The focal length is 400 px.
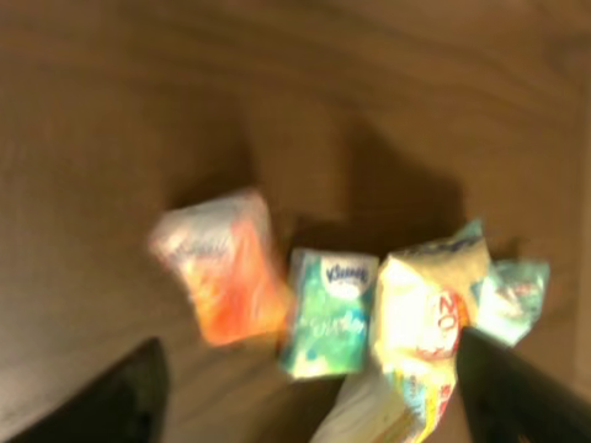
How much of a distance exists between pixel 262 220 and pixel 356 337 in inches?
3.94

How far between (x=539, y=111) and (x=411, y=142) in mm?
159

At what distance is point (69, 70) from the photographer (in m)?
0.193

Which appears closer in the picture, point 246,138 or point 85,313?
point 85,313

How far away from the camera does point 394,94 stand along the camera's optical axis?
0.283m

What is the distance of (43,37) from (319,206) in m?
0.172

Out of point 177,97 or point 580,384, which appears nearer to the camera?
point 177,97

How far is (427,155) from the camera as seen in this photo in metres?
0.302

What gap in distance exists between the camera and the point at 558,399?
0.197 ft

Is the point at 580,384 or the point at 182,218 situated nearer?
the point at 182,218

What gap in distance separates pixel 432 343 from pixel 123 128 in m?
0.194

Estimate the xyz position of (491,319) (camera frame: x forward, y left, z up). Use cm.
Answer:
(32.3, -16.1, -8.0)

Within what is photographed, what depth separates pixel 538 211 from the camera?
1.219 ft

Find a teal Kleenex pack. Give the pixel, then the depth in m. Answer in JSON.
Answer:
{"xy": [328, 311], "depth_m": 0.238}

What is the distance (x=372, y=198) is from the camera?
0.282 metres

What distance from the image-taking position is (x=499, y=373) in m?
0.068

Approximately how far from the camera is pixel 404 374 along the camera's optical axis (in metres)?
0.206

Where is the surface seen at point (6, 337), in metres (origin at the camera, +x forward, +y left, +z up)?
(0.191, 0.138, -0.056)
